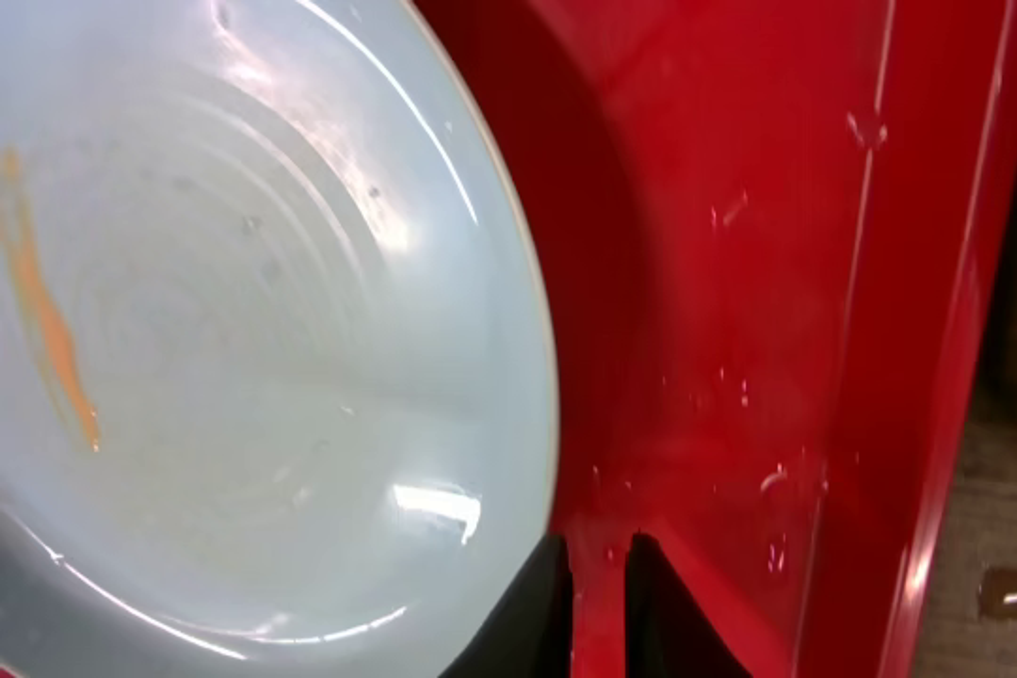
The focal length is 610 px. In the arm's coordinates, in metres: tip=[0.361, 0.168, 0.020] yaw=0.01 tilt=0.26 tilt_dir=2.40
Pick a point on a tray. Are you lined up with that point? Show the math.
Tray: at (754, 283)
Where the gripper would land: (622, 481)
Error right in the image ≈ 0.021 m
Error up in the image ≈ 0.041 m
Image right, in the arm's axes = (cos(yaw), sin(yaw)) = (cos(0.01), sin(0.01)) = (1.000, 0.010)
Image up, in the arm's axes = (-sin(yaw), cos(yaw)) = (-0.010, 1.000)
Move = error right · image right + error up · image up = 0.021 · (1.000, 0.010) + 0.041 · (-0.010, 1.000) = (0.021, 0.041) m
New position = tip + move = (0.361, 0.168) + (0.021, 0.041) = (0.382, 0.209) m
Length of the move = √(0.021² + 0.041²) = 0.046 m
Lined up (within 0.02 m)? 0.046 ≥ 0.02, so no
